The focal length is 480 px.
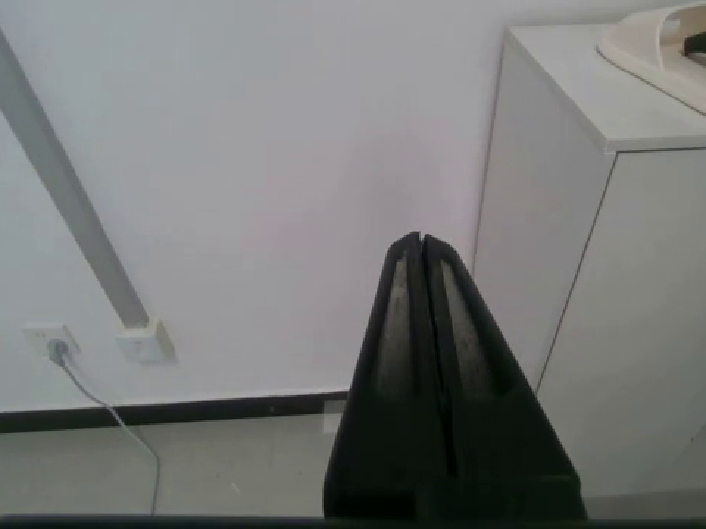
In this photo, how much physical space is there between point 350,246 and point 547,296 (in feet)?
0.999

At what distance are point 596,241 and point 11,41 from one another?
1.894 feet

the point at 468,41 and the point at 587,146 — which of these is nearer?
the point at 587,146

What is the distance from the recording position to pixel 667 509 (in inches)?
28.58

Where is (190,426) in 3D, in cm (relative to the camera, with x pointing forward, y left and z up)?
(89.3, 29.6, -29.7)

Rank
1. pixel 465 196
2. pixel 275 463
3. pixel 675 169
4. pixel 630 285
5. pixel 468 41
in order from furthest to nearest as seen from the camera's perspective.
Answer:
pixel 275 463, pixel 465 196, pixel 468 41, pixel 630 285, pixel 675 169

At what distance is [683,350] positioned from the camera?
1.461 ft

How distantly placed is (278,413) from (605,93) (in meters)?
0.754

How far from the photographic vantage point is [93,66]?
515 mm

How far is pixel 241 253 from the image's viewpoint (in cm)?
66.7

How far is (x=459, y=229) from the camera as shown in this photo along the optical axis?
65.3cm

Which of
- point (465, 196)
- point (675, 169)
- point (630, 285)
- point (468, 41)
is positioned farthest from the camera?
point (465, 196)

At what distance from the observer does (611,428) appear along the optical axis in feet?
1.765

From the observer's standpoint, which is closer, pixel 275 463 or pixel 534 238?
pixel 534 238

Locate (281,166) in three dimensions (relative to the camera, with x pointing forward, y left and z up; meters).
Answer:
(0.588, 0.086, 0.117)

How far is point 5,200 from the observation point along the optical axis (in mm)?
604

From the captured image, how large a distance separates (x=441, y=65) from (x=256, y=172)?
0.811ft

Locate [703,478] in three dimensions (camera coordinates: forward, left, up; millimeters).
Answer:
(672, -516, -315)

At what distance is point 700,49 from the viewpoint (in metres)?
0.349

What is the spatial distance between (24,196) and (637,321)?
68.6 centimetres

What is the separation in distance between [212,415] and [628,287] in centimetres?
74.0

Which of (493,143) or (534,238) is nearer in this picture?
(534,238)

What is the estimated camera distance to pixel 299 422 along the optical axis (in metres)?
0.891
